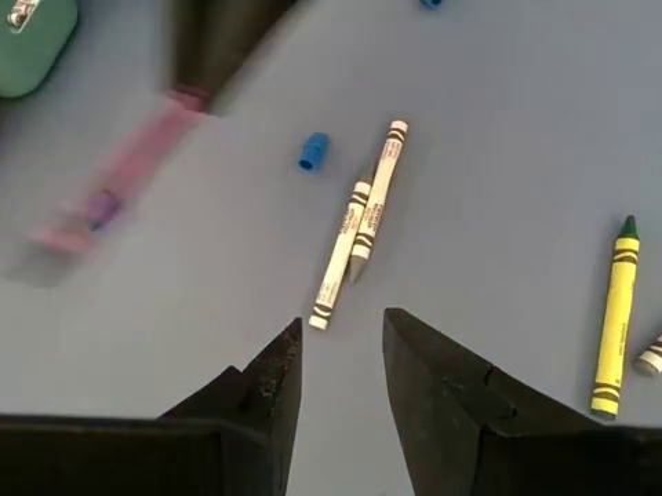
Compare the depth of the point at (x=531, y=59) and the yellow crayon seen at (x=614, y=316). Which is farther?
The point at (x=531, y=59) is more distant.
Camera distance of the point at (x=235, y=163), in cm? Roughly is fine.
The depth is 25 centimeters.
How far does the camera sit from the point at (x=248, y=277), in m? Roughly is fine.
0.23 meters, roughly.
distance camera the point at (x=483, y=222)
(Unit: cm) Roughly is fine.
Its depth is about 23 centimeters.
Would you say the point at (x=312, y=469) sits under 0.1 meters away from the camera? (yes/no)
no
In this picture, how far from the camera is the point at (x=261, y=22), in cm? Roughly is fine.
Close to 15 centimeters.
